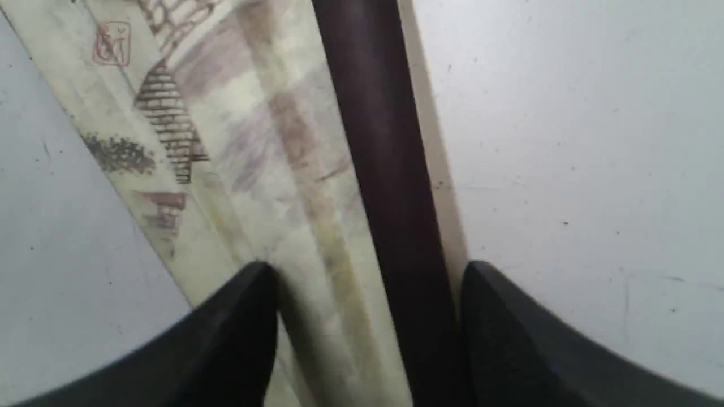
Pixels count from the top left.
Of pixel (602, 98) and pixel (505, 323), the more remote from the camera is pixel (602, 98).
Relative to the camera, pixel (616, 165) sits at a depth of 11.4 centimetres.
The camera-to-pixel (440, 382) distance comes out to 11.2 centimetres.
